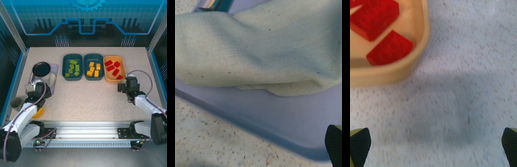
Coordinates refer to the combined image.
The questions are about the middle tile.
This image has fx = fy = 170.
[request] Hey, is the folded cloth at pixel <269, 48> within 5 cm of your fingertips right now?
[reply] no
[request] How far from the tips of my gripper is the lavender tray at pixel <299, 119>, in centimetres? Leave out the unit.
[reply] 9.3
